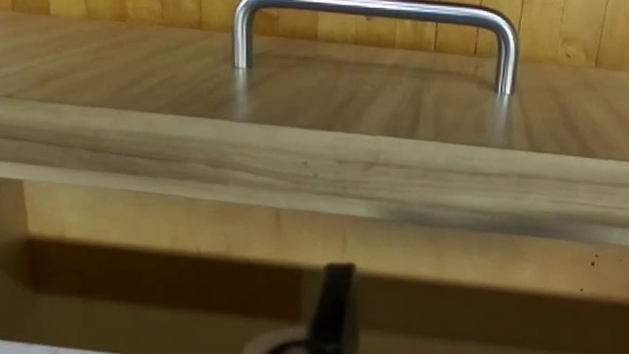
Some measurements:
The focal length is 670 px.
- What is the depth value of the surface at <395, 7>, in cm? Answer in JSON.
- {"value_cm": 24.7}
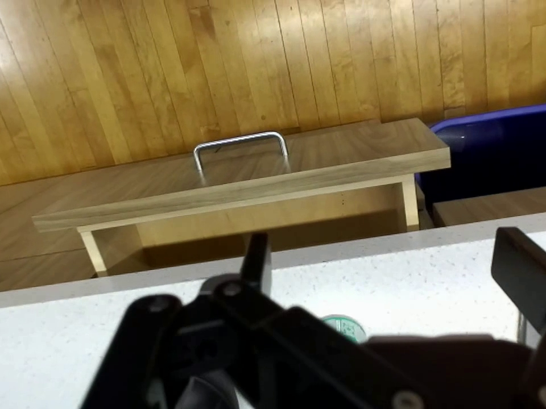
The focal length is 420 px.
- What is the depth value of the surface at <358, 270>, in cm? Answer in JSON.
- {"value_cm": 38.0}
